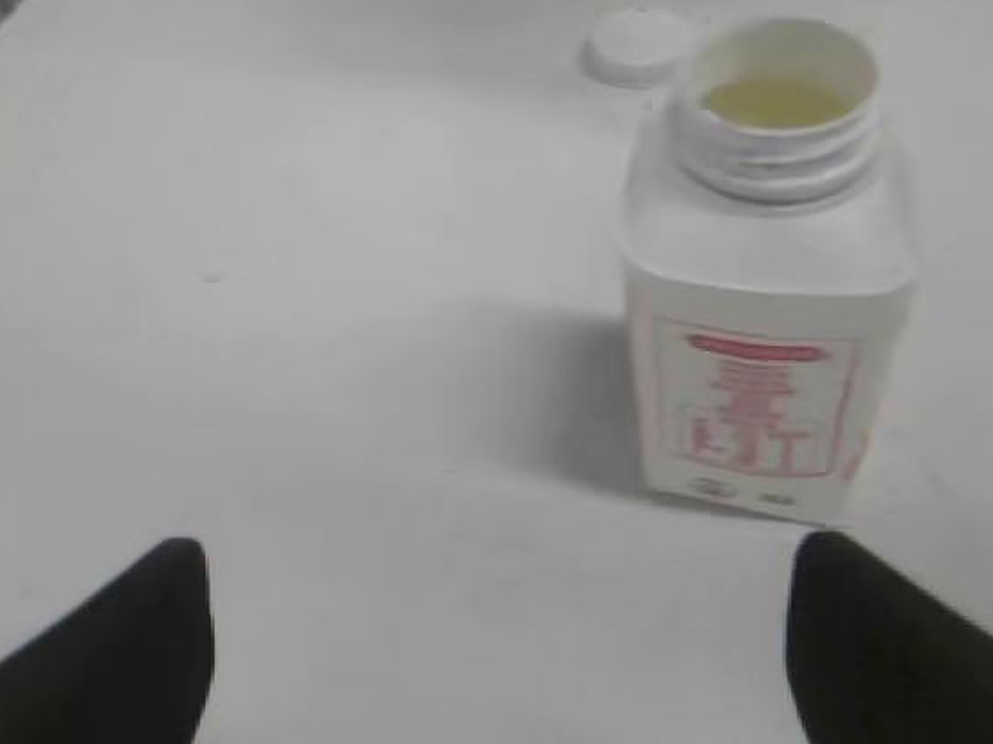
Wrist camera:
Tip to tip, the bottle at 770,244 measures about 11.9 cm.
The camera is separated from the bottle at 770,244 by 16.7 cm.
